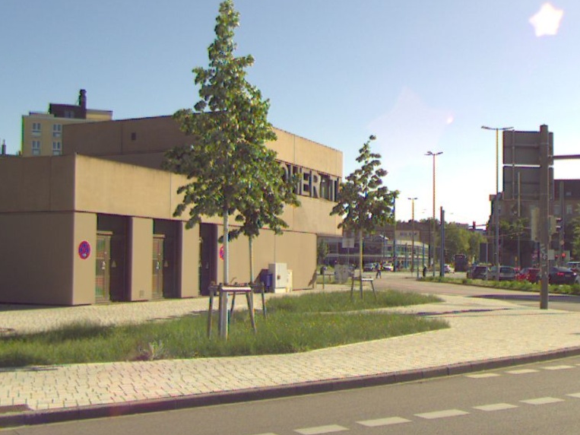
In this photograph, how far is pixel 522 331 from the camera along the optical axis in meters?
14.4

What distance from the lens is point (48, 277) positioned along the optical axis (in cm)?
2356

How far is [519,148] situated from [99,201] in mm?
14568

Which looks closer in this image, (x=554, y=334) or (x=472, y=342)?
(x=472, y=342)

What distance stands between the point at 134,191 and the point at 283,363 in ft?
56.9

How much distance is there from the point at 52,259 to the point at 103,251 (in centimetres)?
185

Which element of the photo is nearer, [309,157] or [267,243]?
[267,243]

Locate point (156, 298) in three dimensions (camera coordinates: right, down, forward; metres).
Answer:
(-4.42, 2.59, 24.92)

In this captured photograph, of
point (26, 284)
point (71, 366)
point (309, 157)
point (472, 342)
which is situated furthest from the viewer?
point (309, 157)

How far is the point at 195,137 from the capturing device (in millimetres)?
12982

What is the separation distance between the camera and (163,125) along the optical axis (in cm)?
3306

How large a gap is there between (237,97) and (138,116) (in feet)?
68.4

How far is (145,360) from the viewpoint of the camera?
10483mm

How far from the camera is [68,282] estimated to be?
2331 centimetres

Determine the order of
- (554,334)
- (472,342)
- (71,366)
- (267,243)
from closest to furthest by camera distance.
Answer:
(71,366) < (472,342) < (554,334) < (267,243)

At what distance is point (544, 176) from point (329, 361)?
1880 cm

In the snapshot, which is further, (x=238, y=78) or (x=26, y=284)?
(x=26, y=284)

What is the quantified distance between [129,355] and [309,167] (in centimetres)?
2892

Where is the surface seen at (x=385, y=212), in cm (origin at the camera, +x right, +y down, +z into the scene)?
(338, -16, 2645)

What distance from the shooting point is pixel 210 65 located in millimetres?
13805

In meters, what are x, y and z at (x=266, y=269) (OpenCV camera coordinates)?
(-1.07, 2.30, 34.23)

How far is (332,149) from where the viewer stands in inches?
1672

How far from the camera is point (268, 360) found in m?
10.3
